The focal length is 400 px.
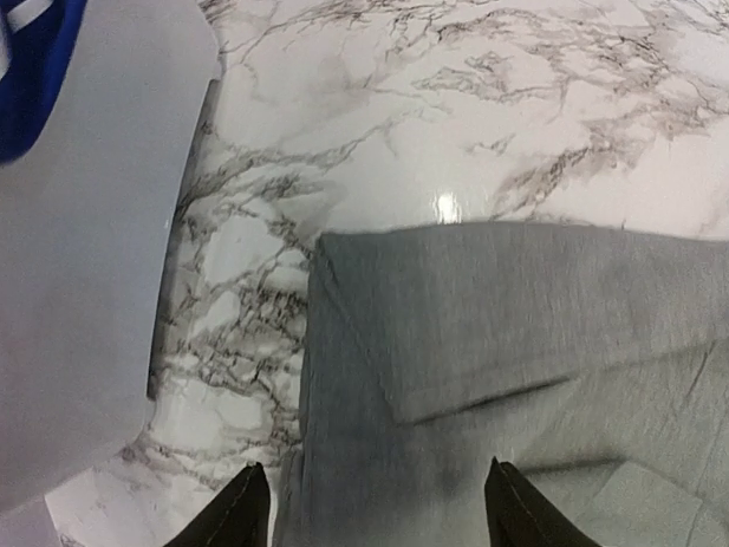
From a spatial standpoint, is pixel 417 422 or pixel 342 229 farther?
pixel 342 229

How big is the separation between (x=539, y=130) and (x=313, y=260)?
0.542 feet

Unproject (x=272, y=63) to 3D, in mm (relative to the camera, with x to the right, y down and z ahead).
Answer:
(-68, -154, 259)

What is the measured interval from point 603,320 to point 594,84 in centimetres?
16.3

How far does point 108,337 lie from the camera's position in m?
0.18

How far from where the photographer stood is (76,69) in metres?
0.11

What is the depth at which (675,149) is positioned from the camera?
0.699ft

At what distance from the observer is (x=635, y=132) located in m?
0.22

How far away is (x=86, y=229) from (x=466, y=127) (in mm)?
219

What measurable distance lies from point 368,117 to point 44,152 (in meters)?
0.19

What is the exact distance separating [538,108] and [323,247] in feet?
0.55

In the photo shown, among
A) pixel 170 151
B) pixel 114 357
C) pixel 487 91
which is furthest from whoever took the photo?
pixel 487 91

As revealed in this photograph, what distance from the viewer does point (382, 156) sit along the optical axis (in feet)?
0.79

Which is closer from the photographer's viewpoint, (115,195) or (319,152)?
(115,195)

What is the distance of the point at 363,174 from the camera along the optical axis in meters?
0.24

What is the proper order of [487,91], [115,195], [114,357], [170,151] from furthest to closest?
1. [487,91]
2. [170,151]
3. [114,357]
4. [115,195]

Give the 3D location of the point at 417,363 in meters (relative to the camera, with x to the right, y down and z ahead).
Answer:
(0.030, 0.051, 0.220)

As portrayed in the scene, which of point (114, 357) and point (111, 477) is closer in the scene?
point (114, 357)

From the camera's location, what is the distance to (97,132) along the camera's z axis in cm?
14.0

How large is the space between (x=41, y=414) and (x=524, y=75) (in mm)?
333

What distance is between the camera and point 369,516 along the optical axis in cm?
20.9

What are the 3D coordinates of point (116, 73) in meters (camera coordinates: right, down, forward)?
(-0.112, -0.090, 0.141)

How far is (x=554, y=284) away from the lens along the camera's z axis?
0.707ft
